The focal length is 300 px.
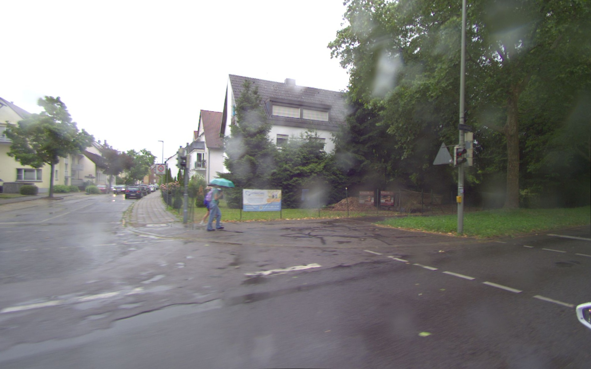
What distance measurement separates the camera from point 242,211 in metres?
17.6

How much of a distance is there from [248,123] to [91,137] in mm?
21484

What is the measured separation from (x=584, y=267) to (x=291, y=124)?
78.3 feet

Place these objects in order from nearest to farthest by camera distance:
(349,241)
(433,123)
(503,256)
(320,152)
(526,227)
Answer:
(503,256) < (349,241) < (526,227) < (320,152) < (433,123)

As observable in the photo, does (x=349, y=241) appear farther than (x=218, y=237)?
No

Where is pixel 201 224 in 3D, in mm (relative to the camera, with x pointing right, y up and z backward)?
(-3815, -1412, -11965)

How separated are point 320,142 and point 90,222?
17.2 metres

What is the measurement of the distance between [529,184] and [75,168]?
72.9m

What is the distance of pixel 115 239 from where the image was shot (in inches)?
330

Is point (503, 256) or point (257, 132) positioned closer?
point (503, 256)

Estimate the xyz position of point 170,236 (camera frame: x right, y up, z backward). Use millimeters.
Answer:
(-3647, -1387, -8696)

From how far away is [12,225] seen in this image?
1076 cm

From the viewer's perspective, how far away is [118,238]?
28.4ft

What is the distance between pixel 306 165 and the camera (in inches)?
920

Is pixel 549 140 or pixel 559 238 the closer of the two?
pixel 559 238

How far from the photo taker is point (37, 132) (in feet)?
97.7

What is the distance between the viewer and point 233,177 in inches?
873

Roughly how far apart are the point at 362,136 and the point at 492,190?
46.6 ft

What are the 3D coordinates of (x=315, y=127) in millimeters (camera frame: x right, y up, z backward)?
(1738, 5403, -28783)

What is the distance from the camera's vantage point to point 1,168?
4281cm

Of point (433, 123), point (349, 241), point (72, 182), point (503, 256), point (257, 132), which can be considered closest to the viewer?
point (503, 256)

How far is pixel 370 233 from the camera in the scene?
952 cm

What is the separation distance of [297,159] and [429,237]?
609 inches
